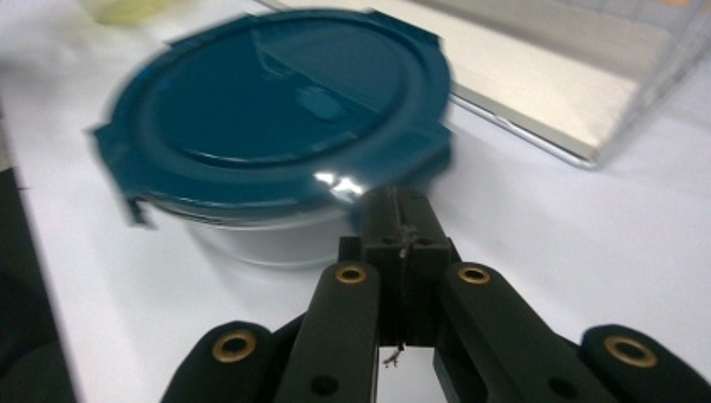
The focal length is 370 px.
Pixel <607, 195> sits 0.19 metres from the camera.
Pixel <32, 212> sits 0.21 metres from the camera.
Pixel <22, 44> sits 0.36 metres from the camera.
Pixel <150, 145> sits 0.14 metres from the camera.
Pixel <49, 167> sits 0.24 metres from the camera.
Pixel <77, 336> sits 0.16 metres from the camera.
